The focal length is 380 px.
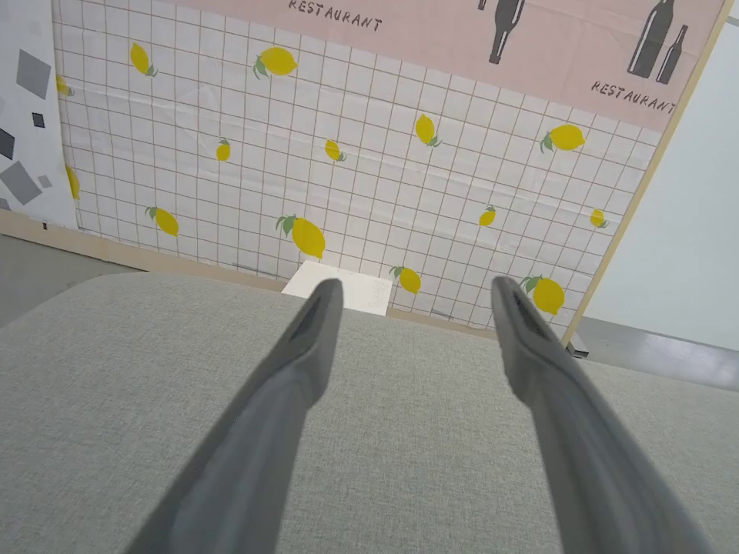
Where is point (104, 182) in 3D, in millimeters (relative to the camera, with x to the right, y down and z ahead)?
(-608, -218, 897)

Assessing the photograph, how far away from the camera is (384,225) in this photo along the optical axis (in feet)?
2.788

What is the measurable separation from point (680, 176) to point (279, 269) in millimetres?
1030

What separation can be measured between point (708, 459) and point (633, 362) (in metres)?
0.882

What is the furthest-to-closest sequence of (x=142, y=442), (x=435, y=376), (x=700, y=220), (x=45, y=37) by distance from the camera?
(x=700, y=220), (x=45, y=37), (x=435, y=376), (x=142, y=442)

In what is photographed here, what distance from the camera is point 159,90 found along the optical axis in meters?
0.784

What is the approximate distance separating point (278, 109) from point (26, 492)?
72.7cm

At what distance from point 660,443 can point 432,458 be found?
20.3 centimetres

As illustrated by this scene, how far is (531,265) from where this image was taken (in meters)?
0.839

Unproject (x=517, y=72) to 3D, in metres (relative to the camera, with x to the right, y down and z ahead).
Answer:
(0.279, -0.388, 0.675)

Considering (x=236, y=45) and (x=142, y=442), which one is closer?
(x=142, y=442)

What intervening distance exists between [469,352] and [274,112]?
646 millimetres

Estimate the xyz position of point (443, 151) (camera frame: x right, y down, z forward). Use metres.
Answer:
(0.151, -0.261, 0.759)

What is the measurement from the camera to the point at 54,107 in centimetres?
82.5

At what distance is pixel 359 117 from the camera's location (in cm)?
75.2

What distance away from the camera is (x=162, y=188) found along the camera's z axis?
0.884 metres

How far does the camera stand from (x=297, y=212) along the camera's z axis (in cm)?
86.5

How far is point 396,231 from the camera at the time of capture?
853 millimetres

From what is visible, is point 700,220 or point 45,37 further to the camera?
point 700,220

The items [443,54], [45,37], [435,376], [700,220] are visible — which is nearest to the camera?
[435,376]

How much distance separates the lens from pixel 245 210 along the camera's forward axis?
881 millimetres

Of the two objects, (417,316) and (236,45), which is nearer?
(236,45)

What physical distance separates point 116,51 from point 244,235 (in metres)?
0.437
